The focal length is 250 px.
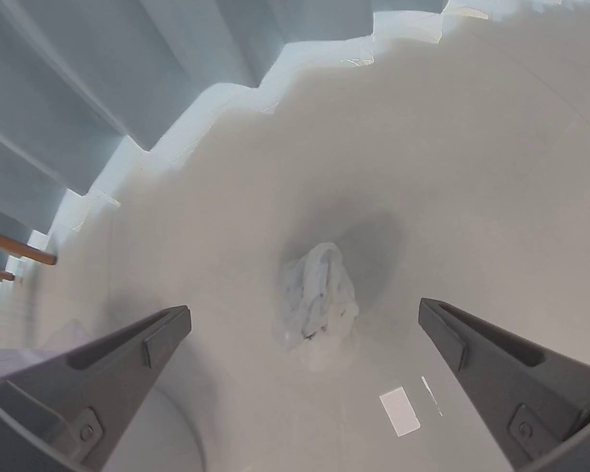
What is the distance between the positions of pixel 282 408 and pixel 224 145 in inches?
14.71

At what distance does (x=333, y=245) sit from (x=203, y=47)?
0.367 meters

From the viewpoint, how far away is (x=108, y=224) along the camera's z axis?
1.367ft

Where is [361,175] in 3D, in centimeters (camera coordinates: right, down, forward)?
(8.2, -7.3, 29.2)

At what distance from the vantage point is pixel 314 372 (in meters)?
0.238

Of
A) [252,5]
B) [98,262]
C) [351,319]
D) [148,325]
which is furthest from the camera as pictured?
[98,262]

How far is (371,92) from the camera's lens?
327mm

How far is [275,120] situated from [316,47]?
7.45 inches

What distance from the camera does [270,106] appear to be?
0.385 m

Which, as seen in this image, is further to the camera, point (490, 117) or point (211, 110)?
point (211, 110)

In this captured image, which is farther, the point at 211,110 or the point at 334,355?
the point at 211,110

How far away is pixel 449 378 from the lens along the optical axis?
0.192m

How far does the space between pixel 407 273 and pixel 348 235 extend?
7.6 cm

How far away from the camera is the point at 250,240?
1.017 feet

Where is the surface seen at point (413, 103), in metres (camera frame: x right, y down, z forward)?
(0.172, -0.184, 0.297)

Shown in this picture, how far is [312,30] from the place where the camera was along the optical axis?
34.3 cm

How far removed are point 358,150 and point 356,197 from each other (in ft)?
0.226

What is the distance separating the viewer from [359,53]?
0.360 meters

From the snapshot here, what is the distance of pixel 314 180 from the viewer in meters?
0.310

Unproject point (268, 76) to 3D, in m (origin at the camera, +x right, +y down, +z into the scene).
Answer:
(-0.055, -0.305, 0.414)

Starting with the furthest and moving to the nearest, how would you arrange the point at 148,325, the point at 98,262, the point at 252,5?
the point at 98,262 → the point at 252,5 → the point at 148,325

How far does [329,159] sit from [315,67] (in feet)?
0.709
